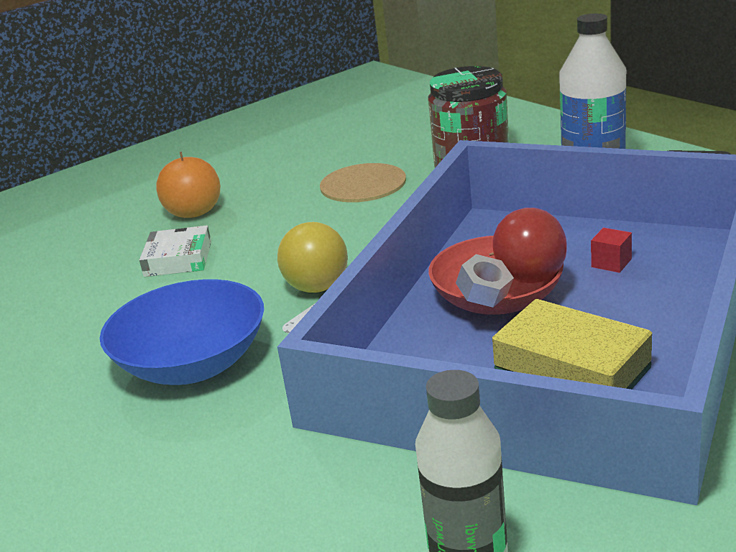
Taking the bottle at [460, 468] as the reference, the box at [175, 251] is farther away by 45 centimeters.
Weighing pixel [675, 425] against the nut at [484, 280] for camera distance, the nearer is pixel [675, 425].
Depth comparison of the cube at [611, 249] and pixel [659, 42]: the farther is pixel [659, 42].
Pixel [346, 279] and the box at [175, 251] are 27 centimeters apart.
The distance from the camera to pixel [686, 270] is 90 centimeters.
Pixel [346, 279] sits 81 centimeters from the camera.
